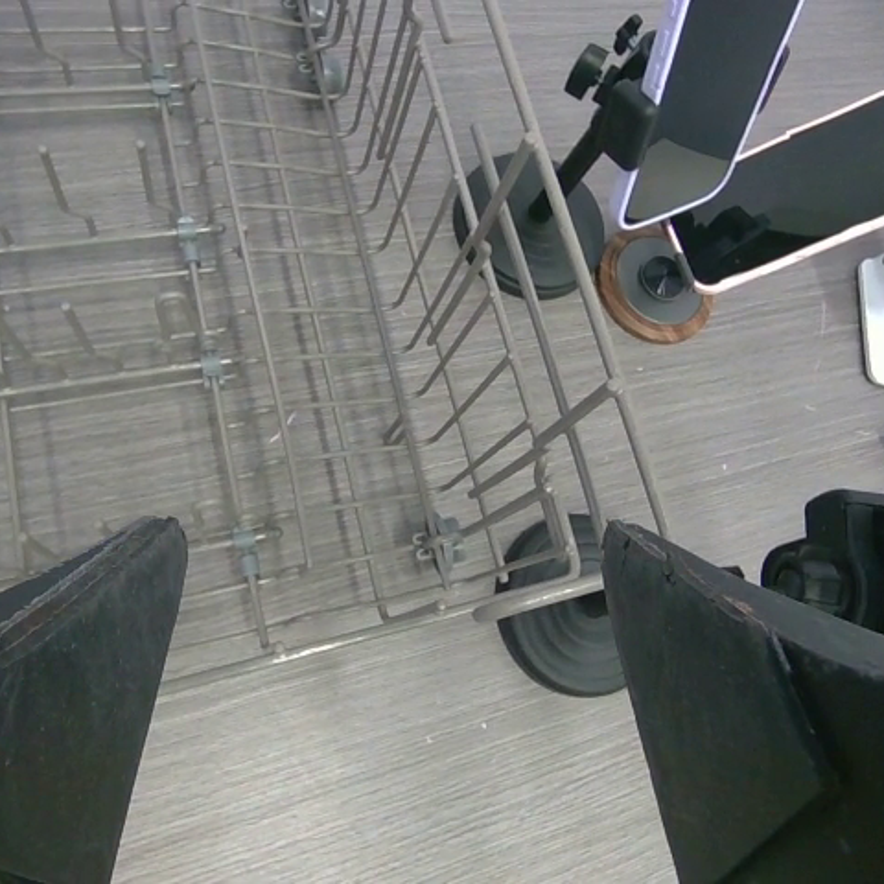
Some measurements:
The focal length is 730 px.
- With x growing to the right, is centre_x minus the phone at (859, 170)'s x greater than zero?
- No
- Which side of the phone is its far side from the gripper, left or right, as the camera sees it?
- Right
